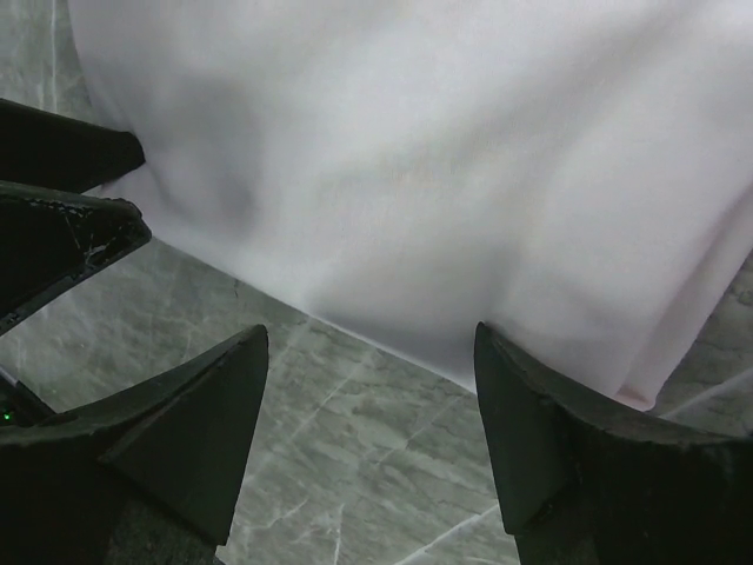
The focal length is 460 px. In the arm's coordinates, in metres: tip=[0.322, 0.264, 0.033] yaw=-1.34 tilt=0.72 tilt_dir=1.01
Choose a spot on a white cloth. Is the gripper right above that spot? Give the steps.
White cloth: pixel (414, 170)
Where the gripper would land: (396, 317)
Offset right in the image ≈ 0.005 m
Offset up in the image ≈ 0.051 m
Image right, in the arm's axes = (cos(yaw), sin(yaw)) = (cos(-1.34), sin(-1.34)) = (0.229, -0.973)
Image up, in the arm's axes = (-sin(yaw), cos(yaw)) = (0.973, 0.229)
Move = offset right * image right + offset up * image up = 0.005 * (0.229, -0.973) + 0.051 * (0.973, 0.229) = (0.051, 0.007) m
Goal = tip + move = (0.322, 0.264) + (0.051, 0.007) = (0.373, 0.271) m
Distance to move = sqrt(0.051^2 + 0.007^2) = 0.051 m
Lined up (within 0.02 m)? 0.051 >= 0.02, so no
